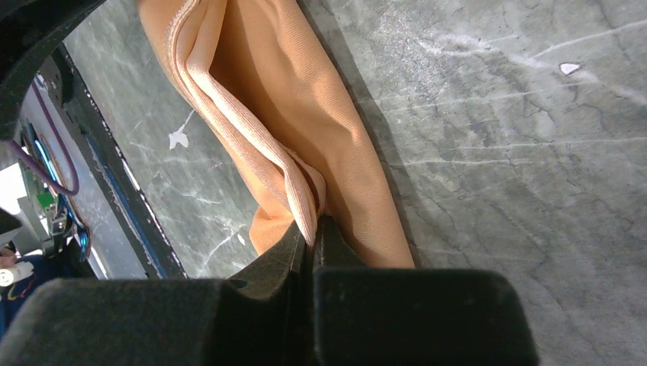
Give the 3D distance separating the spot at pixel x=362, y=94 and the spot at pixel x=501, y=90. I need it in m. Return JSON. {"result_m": 0.05}
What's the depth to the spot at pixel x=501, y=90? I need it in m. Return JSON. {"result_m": 0.09}
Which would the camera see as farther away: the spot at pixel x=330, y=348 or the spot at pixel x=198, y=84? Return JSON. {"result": "spot at pixel x=198, y=84"}
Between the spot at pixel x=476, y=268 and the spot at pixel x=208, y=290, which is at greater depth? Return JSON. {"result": "spot at pixel x=476, y=268"}
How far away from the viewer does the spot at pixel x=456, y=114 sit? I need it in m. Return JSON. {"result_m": 0.10}
